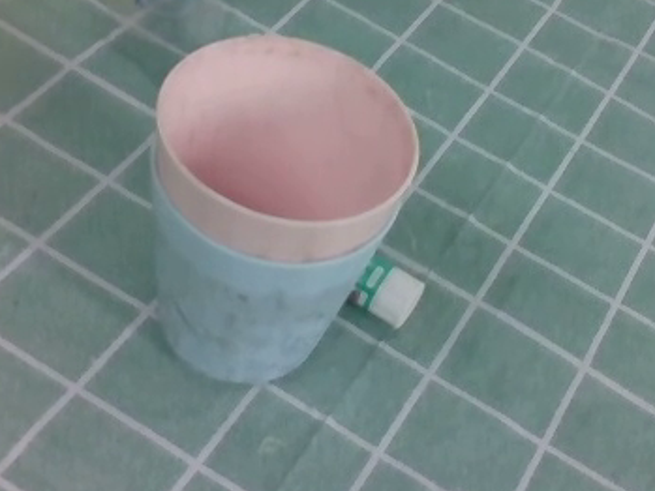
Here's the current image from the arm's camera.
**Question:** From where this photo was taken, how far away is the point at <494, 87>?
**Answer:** The point at <494, 87> sits 539 mm from the camera.

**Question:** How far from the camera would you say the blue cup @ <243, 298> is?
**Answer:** In this image, the depth of the blue cup @ <243, 298> is roughly 352 mm.

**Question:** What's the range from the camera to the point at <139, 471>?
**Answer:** The camera sees the point at <139, 471> at a depth of 378 mm.

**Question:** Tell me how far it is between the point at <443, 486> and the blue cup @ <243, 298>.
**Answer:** The Euclidean distance from the point at <443, 486> to the blue cup @ <243, 298> measures 106 mm.

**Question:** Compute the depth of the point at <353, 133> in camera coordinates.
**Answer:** Seen from the camera, the point at <353, 133> lies at a depth of 375 mm.

